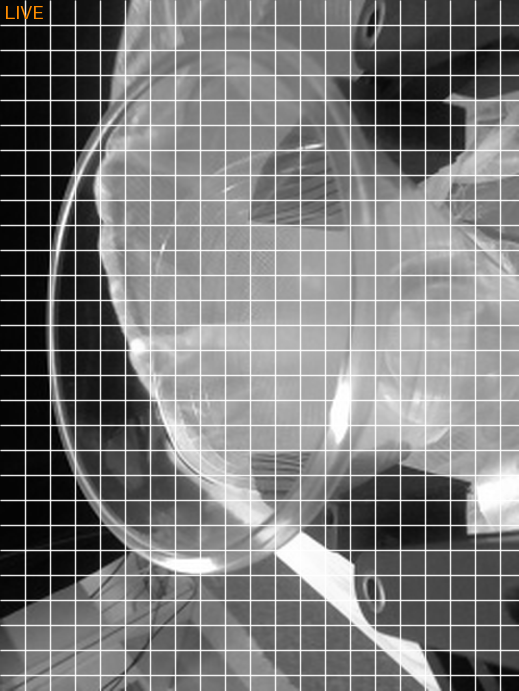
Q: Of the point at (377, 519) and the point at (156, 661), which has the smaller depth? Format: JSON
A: {"estimate": "point at (377, 519)"}
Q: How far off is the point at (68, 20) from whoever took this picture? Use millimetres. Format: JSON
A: {"estimate_mm": 761}
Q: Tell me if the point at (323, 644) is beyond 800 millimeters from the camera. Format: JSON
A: {"estimate": true}
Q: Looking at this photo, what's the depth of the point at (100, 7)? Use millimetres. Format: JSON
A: {"estimate_mm": 775}
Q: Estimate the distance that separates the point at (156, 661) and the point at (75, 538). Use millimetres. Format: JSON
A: {"estimate_mm": 703}
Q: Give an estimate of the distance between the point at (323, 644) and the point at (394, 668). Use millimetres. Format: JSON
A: {"estimate_mm": 225}
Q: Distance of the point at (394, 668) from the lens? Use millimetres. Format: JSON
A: {"estimate_mm": 1117}
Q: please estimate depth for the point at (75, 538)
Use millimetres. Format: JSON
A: {"estimate_mm": 1339}
